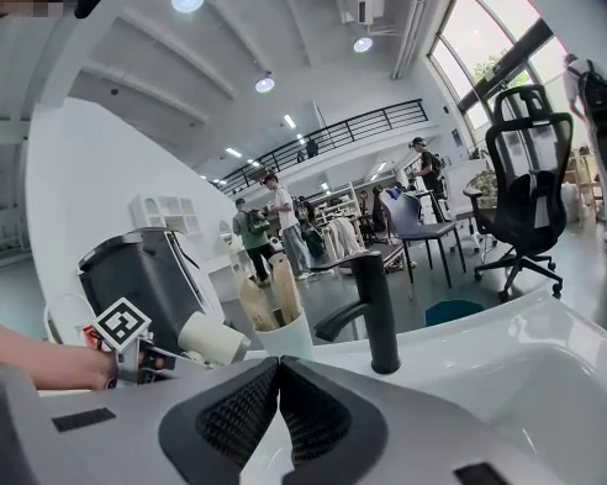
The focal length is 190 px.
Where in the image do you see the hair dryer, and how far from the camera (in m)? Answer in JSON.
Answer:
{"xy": [211, 339], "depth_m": 0.239}

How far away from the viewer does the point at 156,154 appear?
7.657ft

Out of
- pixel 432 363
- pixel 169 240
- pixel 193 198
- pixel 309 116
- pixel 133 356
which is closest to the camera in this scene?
pixel 133 356

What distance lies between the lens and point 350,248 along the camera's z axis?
4.300ft

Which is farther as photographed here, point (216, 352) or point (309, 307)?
point (309, 307)

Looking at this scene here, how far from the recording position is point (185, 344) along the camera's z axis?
229 mm

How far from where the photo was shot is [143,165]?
2.066 meters

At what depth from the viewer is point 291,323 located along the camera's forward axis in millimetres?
229

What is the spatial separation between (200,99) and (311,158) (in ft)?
12.079

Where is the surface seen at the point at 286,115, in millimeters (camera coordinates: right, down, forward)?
(-450, -4085, 5397)

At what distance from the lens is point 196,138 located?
498.4 centimetres

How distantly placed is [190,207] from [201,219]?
34.1 centimetres

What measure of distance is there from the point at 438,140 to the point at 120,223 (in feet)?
24.841

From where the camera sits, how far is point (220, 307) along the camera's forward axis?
1.322m

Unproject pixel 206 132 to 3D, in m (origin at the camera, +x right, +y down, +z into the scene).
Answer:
(-2.936, -3.536, 4.983)

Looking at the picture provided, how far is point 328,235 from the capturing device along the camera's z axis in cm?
126.2

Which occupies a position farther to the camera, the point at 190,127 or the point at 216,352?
the point at 190,127

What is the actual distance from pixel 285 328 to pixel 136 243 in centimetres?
102.0
